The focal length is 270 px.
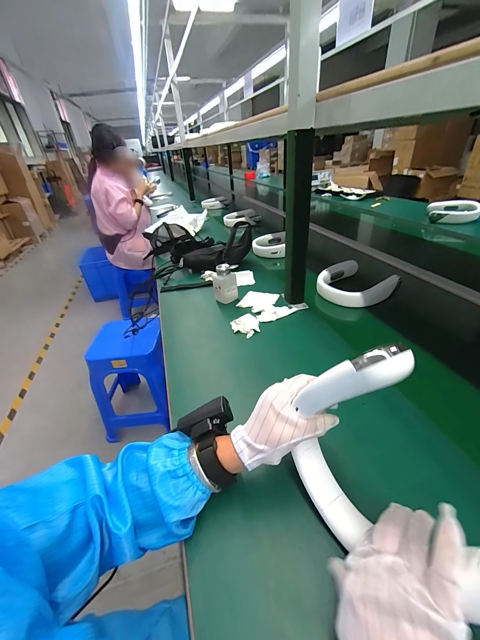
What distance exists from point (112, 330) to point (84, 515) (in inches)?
40.30

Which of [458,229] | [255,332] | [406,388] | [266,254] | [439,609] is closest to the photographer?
[439,609]

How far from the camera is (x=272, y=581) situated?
28.4 cm

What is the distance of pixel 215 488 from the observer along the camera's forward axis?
1.068 feet

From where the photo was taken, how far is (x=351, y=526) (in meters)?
0.299

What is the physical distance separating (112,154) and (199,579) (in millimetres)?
2398

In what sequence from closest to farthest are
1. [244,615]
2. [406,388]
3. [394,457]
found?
[244,615], [394,457], [406,388]

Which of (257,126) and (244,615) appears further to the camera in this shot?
(257,126)

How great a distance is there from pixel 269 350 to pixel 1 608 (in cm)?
51.7

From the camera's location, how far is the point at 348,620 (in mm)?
214

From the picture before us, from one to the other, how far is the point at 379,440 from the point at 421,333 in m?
1.191

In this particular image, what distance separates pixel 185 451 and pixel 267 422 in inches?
4.46

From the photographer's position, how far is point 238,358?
0.612 m

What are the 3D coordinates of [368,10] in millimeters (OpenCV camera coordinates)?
(705, -1707, 1511)

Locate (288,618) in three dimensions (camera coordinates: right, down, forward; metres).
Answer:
(0.047, 0.287, 0.262)

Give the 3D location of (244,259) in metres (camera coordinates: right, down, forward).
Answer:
(0.019, -0.233, 1.051)

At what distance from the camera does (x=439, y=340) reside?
133.7 centimetres

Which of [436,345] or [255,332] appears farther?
[436,345]

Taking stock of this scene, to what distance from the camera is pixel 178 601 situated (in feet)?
1.411

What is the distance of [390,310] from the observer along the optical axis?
1396mm

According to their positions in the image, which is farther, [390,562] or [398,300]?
[398,300]

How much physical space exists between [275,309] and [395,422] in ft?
1.244

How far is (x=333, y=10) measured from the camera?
5.603ft
